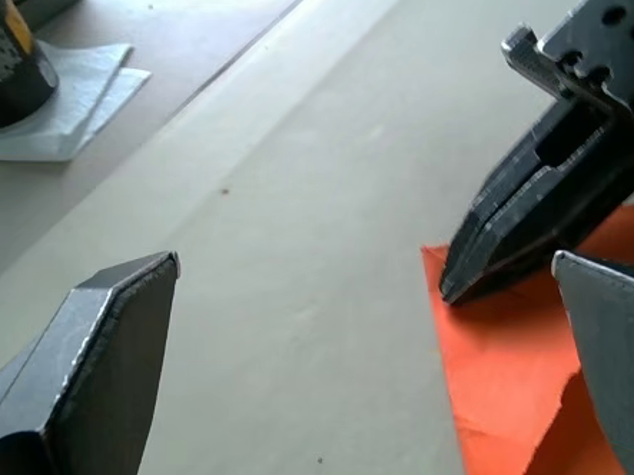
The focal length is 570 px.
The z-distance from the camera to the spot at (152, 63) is 314 millimetres.
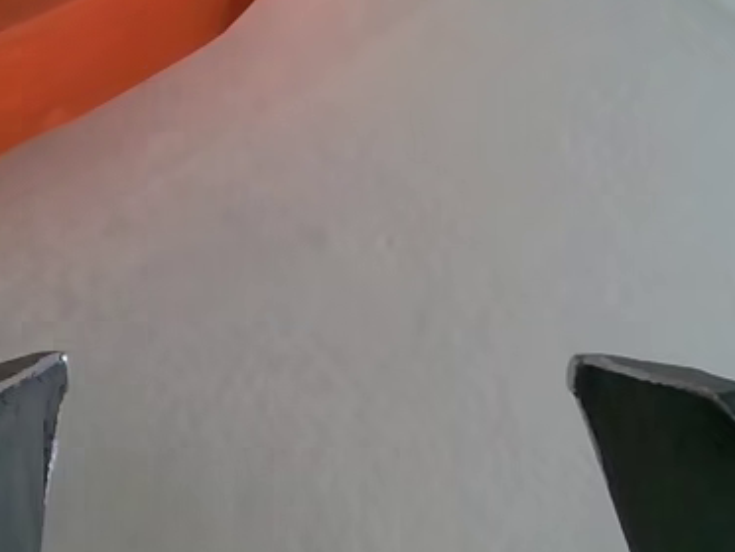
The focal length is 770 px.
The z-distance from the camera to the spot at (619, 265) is 181 millimetres.
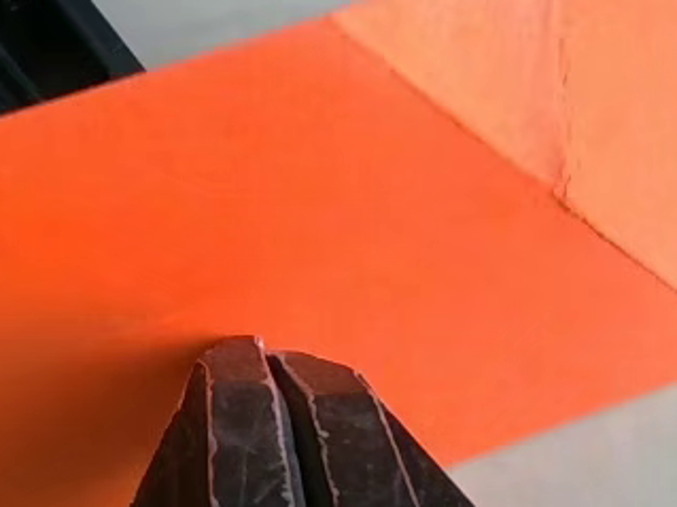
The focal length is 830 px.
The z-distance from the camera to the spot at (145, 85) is 91 millimetres.
